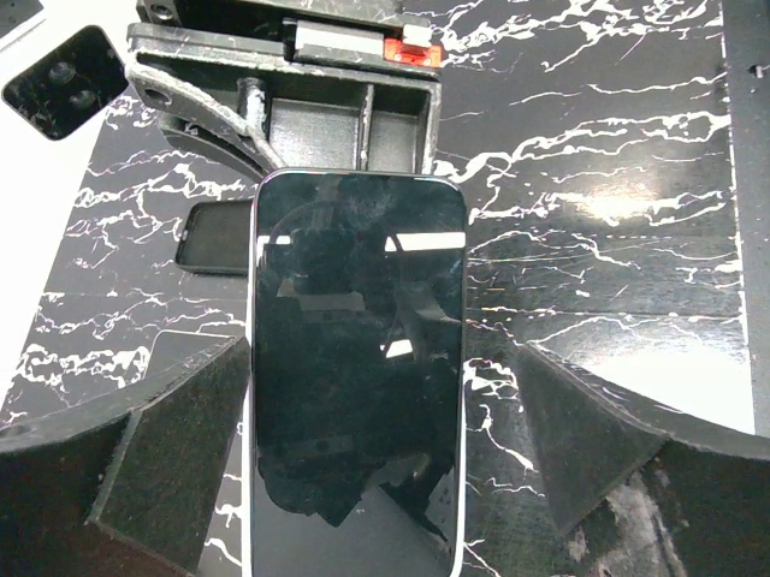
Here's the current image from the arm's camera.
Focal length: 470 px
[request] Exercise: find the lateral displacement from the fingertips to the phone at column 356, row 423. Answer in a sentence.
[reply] Compared with the fingertips, the phone at column 356, row 423 sits off to the side by 8 millimeters left.
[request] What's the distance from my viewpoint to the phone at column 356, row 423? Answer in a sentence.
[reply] The image puts the phone at column 356, row 423 at a depth of 151 millimeters.
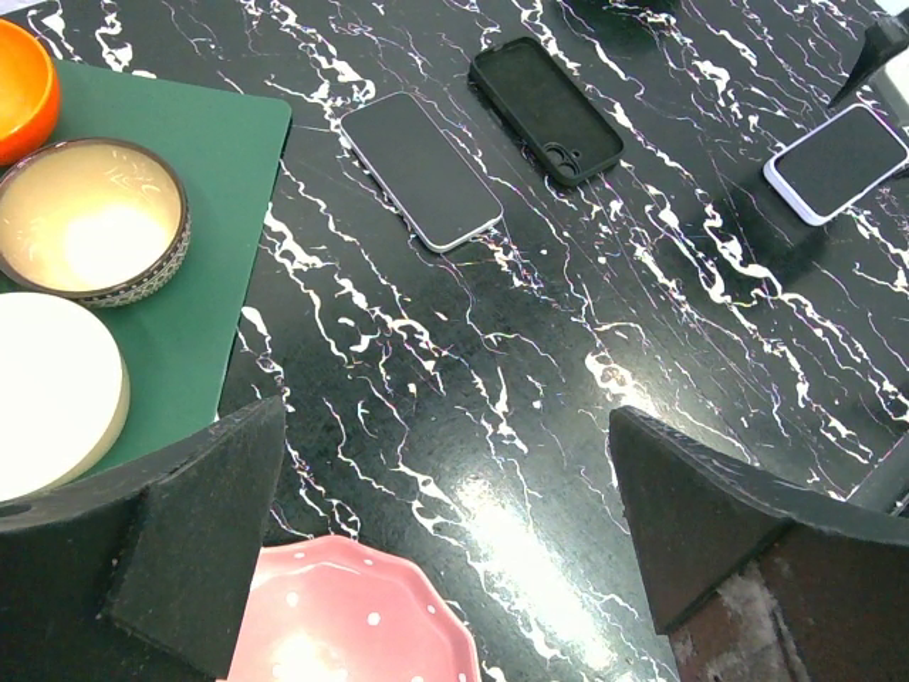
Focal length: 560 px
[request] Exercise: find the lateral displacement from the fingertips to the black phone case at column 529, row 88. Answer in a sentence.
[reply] Compared with the fingertips, the black phone case at column 529, row 88 sits off to the side by 65 millimeters right.
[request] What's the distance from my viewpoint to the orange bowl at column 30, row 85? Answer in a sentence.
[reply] The image puts the orange bowl at column 30, row 85 at a depth of 387 millimeters.
